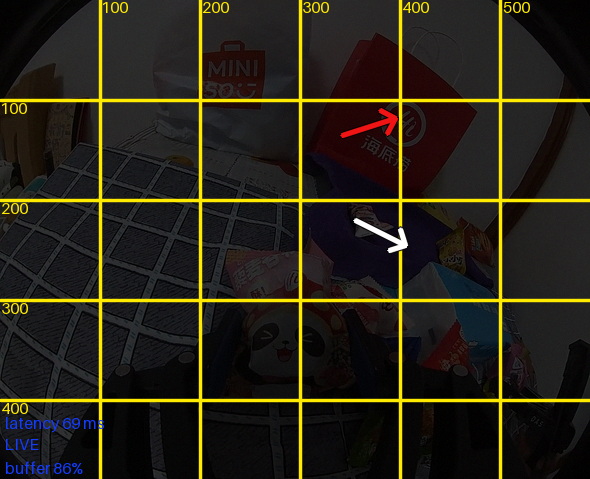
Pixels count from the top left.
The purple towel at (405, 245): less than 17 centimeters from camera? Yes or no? No
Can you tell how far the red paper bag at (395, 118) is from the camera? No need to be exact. Approx. 29 centimeters
